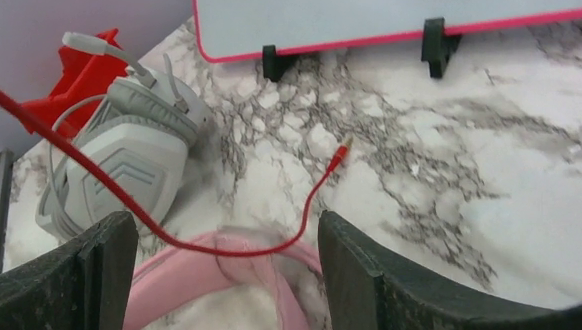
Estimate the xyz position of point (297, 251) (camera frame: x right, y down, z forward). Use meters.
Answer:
(0.004, 0.058, 0.295)

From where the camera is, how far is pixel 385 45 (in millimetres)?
392

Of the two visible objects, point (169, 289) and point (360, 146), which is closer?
point (169, 289)

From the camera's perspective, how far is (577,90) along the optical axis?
0.285 metres

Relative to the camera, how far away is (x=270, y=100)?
42.1cm

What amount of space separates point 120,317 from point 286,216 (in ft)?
0.679

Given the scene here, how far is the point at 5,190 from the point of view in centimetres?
58.8

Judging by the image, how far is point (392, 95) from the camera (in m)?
0.351

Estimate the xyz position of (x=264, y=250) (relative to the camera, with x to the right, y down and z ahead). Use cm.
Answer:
(-1.7, 5.1, 26.1)

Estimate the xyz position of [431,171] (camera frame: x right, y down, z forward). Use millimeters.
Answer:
(91, 4, 295)

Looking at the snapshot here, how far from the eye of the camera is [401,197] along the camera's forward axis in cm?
29.3

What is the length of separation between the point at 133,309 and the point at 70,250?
19.6 centimetres

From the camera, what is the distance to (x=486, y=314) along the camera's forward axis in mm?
64

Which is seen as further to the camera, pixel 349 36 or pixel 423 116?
pixel 349 36

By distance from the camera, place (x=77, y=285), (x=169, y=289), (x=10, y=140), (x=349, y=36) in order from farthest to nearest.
(x=10, y=140) → (x=349, y=36) → (x=169, y=289) → (x=77, y=285)

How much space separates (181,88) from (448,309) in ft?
1.084

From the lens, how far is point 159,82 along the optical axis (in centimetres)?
35.4

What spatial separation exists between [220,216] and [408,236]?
6.05 inches

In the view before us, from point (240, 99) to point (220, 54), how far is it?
60 millimetres

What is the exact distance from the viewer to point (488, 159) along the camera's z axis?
28.3 cm

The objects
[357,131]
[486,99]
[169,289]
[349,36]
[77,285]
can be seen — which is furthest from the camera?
[349,36]

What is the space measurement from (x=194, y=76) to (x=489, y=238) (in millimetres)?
380

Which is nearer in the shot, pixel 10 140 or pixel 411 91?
pixel 411 91
